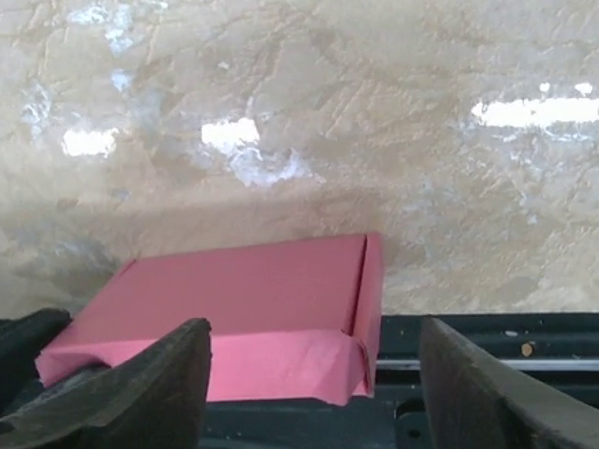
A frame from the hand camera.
As far as I can tell, the paper box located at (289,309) is 194 millimetres from the camera.
Lining my fingers up with the paper box takes a sideways move of 9 millimetres left.
